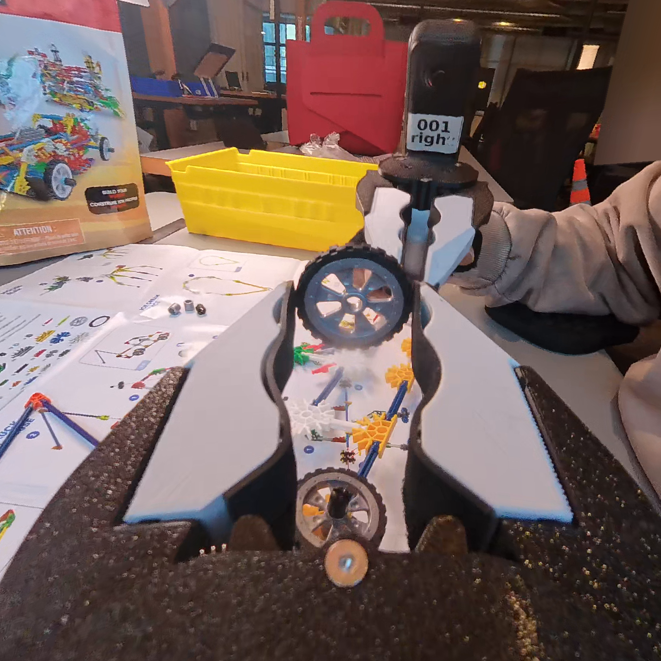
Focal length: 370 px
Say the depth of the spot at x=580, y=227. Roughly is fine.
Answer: about 37 centimetres
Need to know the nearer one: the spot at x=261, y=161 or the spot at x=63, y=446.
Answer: the spot at x=63, y=446
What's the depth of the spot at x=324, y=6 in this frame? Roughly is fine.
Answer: about 89 centimetres
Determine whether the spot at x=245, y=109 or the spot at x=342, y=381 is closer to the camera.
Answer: the spot at x=342, y=381
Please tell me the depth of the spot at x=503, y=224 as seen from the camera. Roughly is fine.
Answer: about 35 centimetres
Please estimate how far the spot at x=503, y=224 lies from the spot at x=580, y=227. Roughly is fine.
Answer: about 9 centimetres
